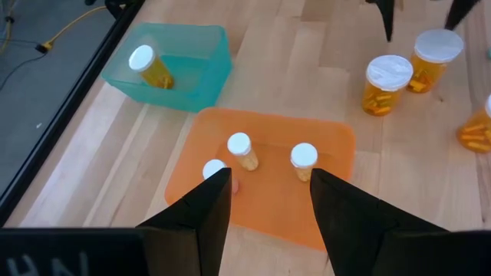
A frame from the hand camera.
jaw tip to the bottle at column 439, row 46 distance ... 29cm
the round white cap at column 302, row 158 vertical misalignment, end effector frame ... down by 5cm
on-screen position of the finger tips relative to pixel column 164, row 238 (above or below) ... above
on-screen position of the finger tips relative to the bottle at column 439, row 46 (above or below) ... below
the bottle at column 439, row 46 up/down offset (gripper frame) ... up by 6cm
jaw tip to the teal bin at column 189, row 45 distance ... 39cm
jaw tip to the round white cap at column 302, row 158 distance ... 15cm
